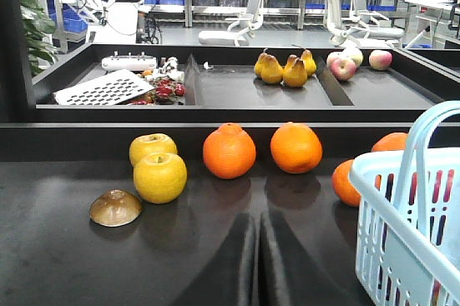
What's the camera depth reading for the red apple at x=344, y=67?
~132.1 cm
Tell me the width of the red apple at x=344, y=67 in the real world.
~7.1 cm
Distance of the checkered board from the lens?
~107.5 cm
